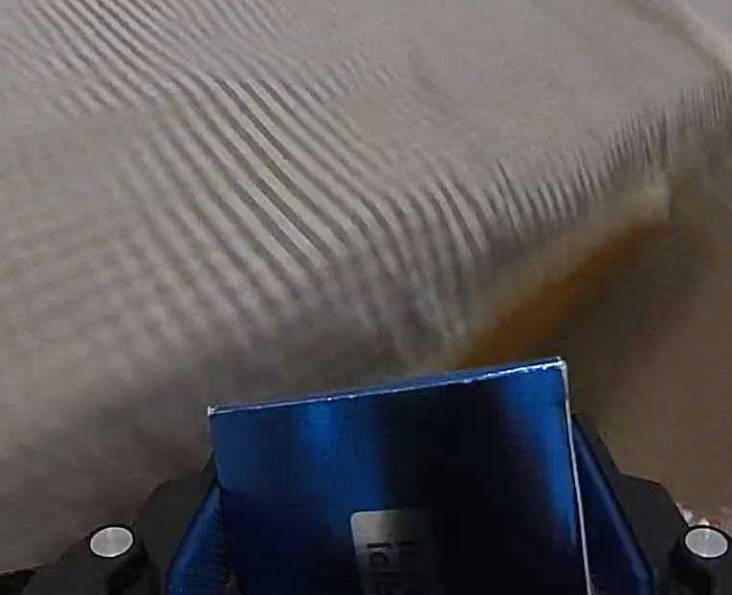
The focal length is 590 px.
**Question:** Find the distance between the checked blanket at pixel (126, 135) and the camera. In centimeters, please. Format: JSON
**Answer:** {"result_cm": 29.7}

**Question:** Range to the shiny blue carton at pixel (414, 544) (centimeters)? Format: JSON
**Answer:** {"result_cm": 8.7}

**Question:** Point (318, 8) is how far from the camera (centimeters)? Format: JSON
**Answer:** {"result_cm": 46.0}

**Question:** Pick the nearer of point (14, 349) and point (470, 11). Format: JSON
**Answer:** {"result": "point (14, 349)"}

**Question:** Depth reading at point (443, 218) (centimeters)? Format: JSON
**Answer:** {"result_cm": 31.1}

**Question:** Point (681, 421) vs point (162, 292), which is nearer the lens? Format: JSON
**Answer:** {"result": "point (162, 292)"}

